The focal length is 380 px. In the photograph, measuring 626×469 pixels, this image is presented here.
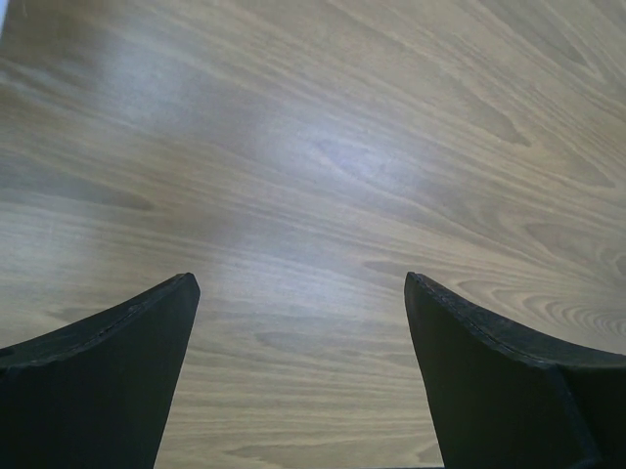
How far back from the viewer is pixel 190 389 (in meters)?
0.254

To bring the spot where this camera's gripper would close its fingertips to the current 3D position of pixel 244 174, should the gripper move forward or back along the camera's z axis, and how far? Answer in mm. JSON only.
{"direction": "forward", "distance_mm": 83}

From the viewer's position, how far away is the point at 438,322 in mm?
113

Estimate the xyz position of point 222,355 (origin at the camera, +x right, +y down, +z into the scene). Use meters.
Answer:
(-0.063, 0.078, 0.257)

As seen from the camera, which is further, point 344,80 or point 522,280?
point 522,280

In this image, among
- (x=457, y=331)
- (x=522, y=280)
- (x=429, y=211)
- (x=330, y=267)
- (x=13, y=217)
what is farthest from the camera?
(x=522, y=280)

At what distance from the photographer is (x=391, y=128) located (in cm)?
26.3

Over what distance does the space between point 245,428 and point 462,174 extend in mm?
252

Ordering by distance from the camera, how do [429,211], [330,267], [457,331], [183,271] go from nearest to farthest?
[457,331]
[183,271]
[330,267]
[429,211]

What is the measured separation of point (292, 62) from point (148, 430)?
202mm

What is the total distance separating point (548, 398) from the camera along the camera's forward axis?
6.0 centimetres

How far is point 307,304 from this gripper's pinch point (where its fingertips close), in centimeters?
12.6

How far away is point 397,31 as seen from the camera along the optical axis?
0.810 ft

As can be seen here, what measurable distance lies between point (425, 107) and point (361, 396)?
0.755 ft

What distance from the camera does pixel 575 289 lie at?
1.285 feet

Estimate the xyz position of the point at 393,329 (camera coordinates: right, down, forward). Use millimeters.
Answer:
(63, 73, 309)

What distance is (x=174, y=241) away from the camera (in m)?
0.226

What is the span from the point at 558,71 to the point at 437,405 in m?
0.315

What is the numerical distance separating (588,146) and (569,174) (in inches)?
1.23

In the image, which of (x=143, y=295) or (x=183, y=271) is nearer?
(x=143, y=295)

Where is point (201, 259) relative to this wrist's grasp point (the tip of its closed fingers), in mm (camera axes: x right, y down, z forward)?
(-64, -4, 86)

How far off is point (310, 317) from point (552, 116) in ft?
0.857

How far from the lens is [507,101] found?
0.970ft

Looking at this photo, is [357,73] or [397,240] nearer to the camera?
[357,73]

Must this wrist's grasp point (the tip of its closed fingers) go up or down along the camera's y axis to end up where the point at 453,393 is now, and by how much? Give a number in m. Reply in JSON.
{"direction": "down", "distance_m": 0.025}

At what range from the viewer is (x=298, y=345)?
0.278 meters

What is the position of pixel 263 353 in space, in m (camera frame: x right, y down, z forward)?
(-0.037, 0.080, 0.269)
